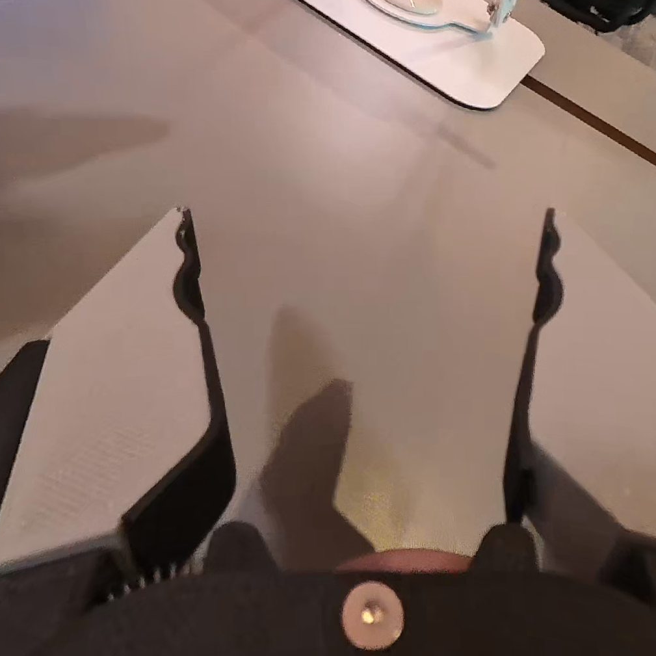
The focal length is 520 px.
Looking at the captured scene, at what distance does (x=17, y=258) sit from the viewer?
19.2cm

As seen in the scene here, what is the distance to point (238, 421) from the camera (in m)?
0.184

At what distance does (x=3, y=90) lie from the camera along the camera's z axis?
0.747ft

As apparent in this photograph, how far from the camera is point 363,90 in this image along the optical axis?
0.302 m

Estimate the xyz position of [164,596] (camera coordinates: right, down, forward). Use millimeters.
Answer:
(-15, 25, 57)

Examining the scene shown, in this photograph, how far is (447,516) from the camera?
0.187 metres

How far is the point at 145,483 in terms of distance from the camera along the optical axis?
7.1cm

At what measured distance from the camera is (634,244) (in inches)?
11.72

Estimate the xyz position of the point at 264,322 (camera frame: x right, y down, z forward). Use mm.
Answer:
(-23, -4, 206)

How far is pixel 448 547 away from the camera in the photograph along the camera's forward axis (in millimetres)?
182

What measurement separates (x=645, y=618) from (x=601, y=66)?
0.503 meters

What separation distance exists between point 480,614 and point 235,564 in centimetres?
2.6

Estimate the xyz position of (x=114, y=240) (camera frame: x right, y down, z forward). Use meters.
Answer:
(-0.081, -0.036, 0.206)

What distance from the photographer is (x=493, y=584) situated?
5.5 cm
